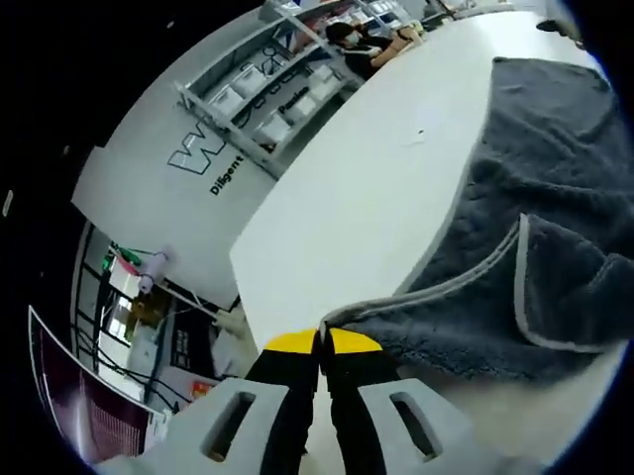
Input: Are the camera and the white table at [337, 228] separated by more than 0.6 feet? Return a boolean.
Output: True
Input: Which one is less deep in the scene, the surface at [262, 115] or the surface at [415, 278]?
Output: The surface at [415, 278]
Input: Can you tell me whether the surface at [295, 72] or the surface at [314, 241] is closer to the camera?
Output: The surface at [314, 241]
